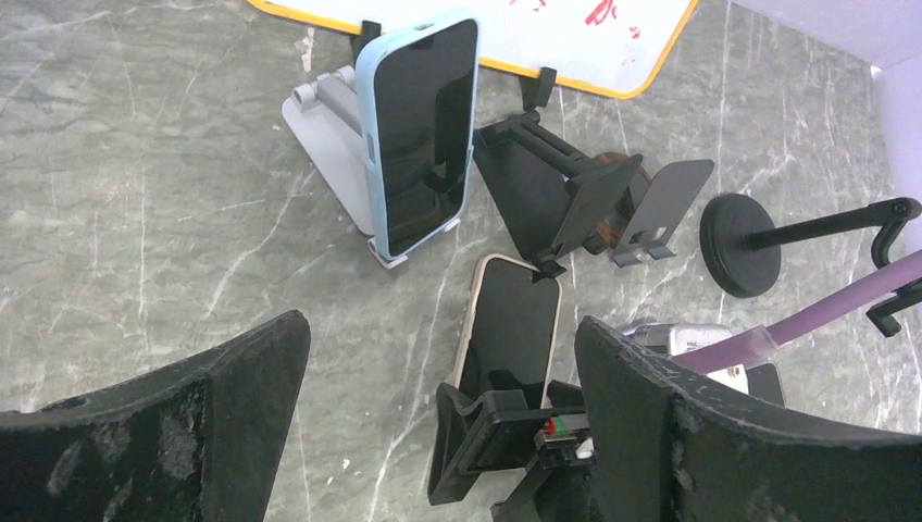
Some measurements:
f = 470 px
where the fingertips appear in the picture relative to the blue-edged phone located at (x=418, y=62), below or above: Below.
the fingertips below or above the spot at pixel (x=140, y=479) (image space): Above.
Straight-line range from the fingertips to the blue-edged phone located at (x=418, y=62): 5.3 in.
